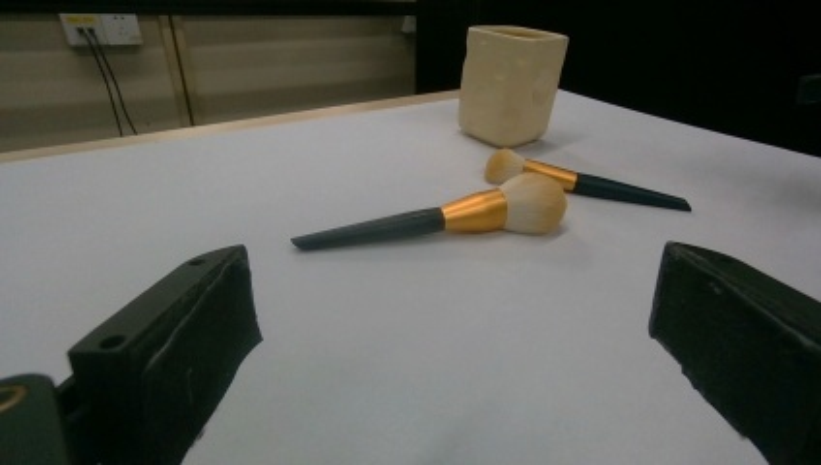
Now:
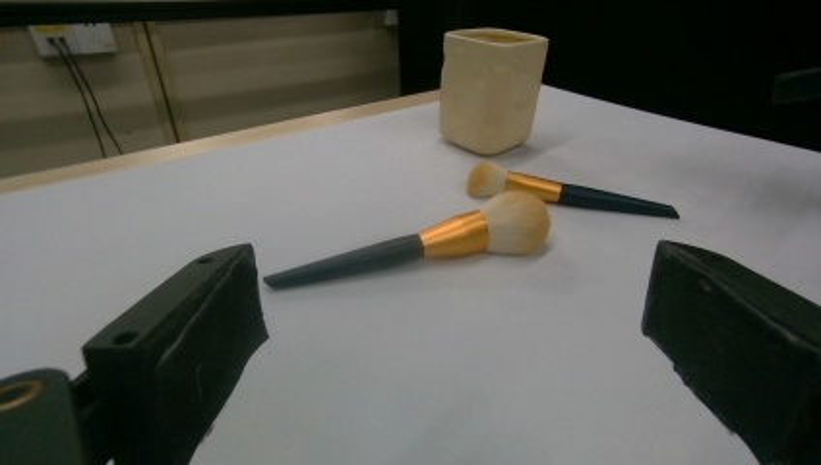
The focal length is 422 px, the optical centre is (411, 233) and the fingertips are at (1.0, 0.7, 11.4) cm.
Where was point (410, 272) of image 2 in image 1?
[430, 243]
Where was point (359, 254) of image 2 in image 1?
[382, 223]
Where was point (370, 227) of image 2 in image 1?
[391, 203]
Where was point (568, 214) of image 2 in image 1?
[583, 202]
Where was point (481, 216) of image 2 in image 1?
[500, 193]
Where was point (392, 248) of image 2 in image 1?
[414, 219]
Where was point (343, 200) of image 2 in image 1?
[364, 178]
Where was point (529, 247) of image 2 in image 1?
[545, 226]
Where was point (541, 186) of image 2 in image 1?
[557, 175]
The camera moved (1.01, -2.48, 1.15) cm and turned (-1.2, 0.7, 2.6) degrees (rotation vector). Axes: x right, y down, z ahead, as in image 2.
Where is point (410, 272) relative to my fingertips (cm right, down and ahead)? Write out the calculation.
In image 1: (430, 243)
Lens distortion: small
Without the rotation = (430, 243) rotated by (1.2, -0.7, -2.6) degrees = (425, 233)
Disparity in y = 233 − 272 = -39 px
Pixels from centre = 233 − 233 = 0 px
Depth = (focal length × move down − pixels from centre × move ahead) / disparity = (422 × (-2.48) − 0 × 1.15) / (-39) = (-1046.56 − 0) / (-39) = -1046.56 / (-39) = 26.8 cm
Right of the camera = (x − centre x) × depth / focal length = (410 − 411) × 26.8 / 422 = -0.1 cm
Down from the camera = (y − centre y) × depth / focal length = (272 − 233) × 26.8 / 422 = 2.5 cm
Offset = (right, down, depth) − fingertips = (-0.1, 2.5, 26.8) − (1.0, 0.7, 11.4) = (-1.1, 1.8, 15.4) cm
If I closed now, would that point be between the fingertips? no
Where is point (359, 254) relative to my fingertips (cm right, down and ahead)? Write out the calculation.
In image 1: (382, 223)
Lens distortion: small
Without the rotation = (382, 223) rotated by (1.2, -0.7, -2.6) degrees = (376, 216)
Disparity in y = 216 − 254 = -38 px
Pixels from centre = 216 − 233 = -17 px
Depth = (focal length × move down − pixels from centre × move ahead) / disparity = (422 × (-2.48) − (-17) × 1.15) / (-38) = (-1046.56 − (-19.55)) / (-38) = -1027.01 / (-38) = 27.0 cm
Right of the camera = (x − centre x) × depth / focal length = (359 − 411) × 27.0 / 422 = -3.3 cm
Down from the camera = (y − centre y) × depth / focal length = (254 − 233) × 27.0 / 422 = 1.3 cm
Offset = (right, down, depth) − fingertips = (-3.3, 1.3, 27.0) − (1.0, 0.7, 11.4) = (-4.3, 0.6, 15.6) cm
If I closed now, would that point be between the fingertips? no
